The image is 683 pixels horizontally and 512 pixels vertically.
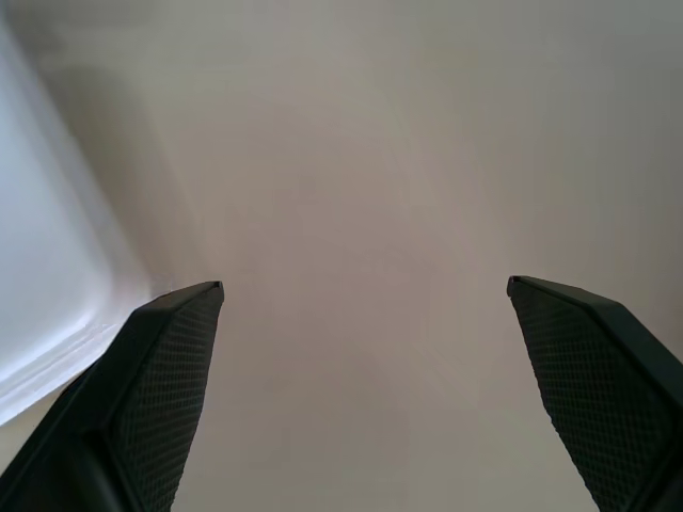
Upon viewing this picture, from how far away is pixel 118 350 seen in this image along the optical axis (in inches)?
2.55

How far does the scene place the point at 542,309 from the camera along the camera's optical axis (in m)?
0.086

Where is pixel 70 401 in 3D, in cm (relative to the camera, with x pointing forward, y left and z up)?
(5.8, 3.7, -2.1)

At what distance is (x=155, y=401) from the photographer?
65mm

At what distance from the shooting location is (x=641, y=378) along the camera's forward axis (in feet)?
0.199

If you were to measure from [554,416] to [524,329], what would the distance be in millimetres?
21

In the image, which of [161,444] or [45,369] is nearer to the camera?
[161,444]

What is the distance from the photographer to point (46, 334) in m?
0.162

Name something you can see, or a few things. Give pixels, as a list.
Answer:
- box [43, 268]

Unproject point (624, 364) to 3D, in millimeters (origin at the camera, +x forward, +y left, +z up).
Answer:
(64, -44, -17)

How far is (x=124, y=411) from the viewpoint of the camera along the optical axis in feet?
0.187

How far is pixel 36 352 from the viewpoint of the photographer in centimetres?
16.0

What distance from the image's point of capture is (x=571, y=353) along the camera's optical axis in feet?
0.250

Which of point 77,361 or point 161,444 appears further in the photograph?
point 77,361

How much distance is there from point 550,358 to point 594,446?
0.018m

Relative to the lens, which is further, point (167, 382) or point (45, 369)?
point (45, 369)

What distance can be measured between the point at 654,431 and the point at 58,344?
0.183 metres
